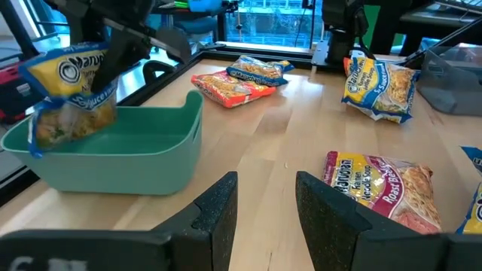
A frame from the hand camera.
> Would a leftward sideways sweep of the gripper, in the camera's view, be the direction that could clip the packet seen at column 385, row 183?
no
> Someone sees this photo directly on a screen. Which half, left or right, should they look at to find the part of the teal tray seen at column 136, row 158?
left
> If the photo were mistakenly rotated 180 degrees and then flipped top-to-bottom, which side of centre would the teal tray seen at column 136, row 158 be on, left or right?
right
